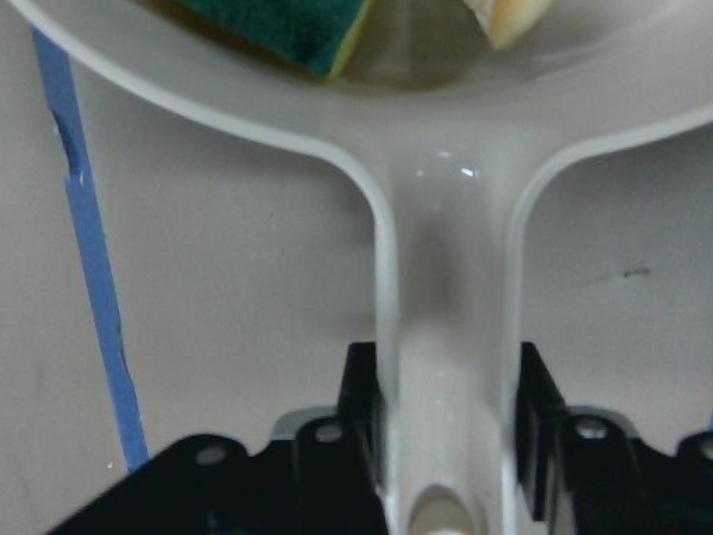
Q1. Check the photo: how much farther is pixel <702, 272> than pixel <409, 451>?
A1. about 7.5 centimeters

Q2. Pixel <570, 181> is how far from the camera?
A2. about 21.6 centimeters

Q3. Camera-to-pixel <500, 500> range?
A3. about 13.9 centimeters

